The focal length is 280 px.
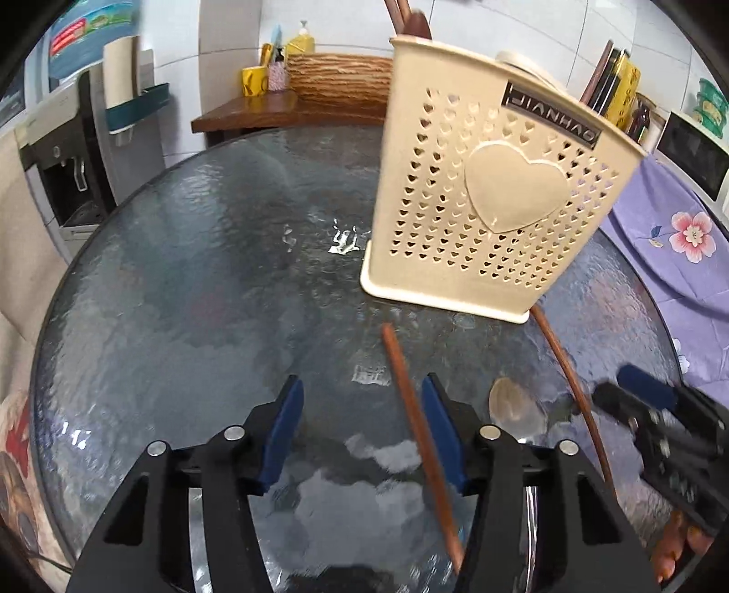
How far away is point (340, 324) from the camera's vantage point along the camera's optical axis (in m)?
0.174

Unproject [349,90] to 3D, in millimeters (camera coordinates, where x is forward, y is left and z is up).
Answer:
(485, 33, 480)

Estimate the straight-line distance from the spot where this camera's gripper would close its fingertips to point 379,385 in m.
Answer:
0.025

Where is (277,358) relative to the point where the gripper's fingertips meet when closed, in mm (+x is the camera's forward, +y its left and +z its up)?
(23, 50, 5)

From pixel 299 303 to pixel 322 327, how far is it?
25mm

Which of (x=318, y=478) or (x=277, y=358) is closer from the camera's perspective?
(x=318, y=478)

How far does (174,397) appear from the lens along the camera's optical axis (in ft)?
0.419

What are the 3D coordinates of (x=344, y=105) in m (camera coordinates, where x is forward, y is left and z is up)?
(0.528, 0.046, 0.469)

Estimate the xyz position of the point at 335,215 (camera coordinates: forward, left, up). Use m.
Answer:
(0.248, 0.026, 0.084)

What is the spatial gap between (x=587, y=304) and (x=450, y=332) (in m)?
0.178

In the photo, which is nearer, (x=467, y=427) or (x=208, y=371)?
(x=467, y=427)

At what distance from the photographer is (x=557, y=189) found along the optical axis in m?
0.105

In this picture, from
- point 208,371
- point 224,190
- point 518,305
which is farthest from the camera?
point 224,190

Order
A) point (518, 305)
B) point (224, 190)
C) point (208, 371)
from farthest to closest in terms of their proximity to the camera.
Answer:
point (224, 190) > point (518, 305) > point (208, 371)

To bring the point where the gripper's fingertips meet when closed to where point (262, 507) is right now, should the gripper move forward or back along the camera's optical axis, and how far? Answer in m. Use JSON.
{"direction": "back", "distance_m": 0.028}

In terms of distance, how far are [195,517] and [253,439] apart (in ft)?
0.290

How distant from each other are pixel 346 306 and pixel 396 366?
0.053m

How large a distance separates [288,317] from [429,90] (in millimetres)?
148

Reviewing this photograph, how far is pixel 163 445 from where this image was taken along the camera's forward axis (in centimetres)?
5.7

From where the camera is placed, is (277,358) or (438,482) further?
(277,358)

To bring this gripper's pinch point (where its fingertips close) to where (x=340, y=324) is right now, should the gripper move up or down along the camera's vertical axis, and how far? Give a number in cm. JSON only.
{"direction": "up", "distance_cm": 2.4}

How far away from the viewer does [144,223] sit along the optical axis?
8.59 inches

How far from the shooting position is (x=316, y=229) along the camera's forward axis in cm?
23.1

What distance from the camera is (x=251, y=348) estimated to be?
0.155m

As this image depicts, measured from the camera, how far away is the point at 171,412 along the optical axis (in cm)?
12.2

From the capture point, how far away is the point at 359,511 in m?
0.108

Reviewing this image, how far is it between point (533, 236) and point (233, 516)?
176 millimetres
